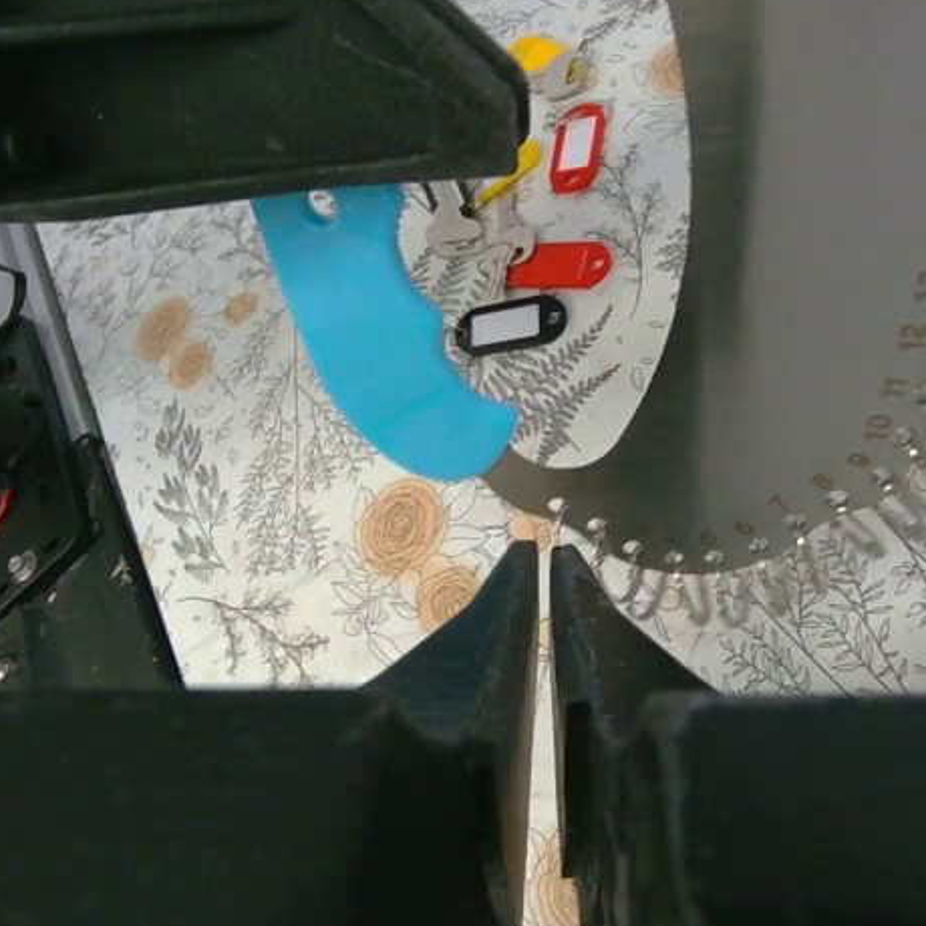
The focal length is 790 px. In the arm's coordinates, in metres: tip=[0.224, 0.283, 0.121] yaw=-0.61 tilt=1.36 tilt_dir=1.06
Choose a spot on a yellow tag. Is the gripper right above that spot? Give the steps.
Yellow tag: pixel (542, 53)
Where the gripper would land: (694, 677)
Gap right in the image: about -0.047 m
Gap up in the image: about 0.301 m
Image right, in the arm's axes = (cos(yaw), sin(yaw)) = (cos(-0.61), sin(-0.61)) = (0.820, -0.573)
Image up, in the arm's axes = (-sin(yaw), cos(yaw)) = (0.573, 0.820)
Move = gap right * image right + gap up * image up = -0.047 * (0.820, -0.573) + 0.301 * (0.573, 0.820) = (0.134, 0.274) m
Goal = tip + move = (0.224, 0.283) + (0.134, 0.274) = (0.358, 0.557) m
Distance to move = sqrt(0.134^2 + 0.274^2) = 0.305 m
Lined up (within 0.02 m)? 0.305 >= 0.02, so no
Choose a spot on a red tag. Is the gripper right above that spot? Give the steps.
Red tag: pixel (560, 264)
Where the gripper would land: (694, 677)
Gap right in the image: about -0.040 m
Gap up in the image: about 0.169 m
Image right, in the arm's axes = (cos(yaw), sin(yaw)) = (cos(-0.61), sin(-0.61)) = (0.820, -0.573)
Image up, in the arm's axes = (-sin(yaw), cos(yaw)) = (0.573, 0.820)
Move = gap right * image right + gap up * image up = -0.040 * (0.820, -0.573) + 0.169 * (0.573, 0.820) = (0.064, 0.162) m
Goal = tip + move = (0.224, 0.283) + (0.064, 0.162) = (0.288, 0.445) m
Distance to move = sqrt(0.064^2 + 0.162^2) = 0.174 m
Lined up (within 0.02 m)? 0.174 >= 0.02, so no
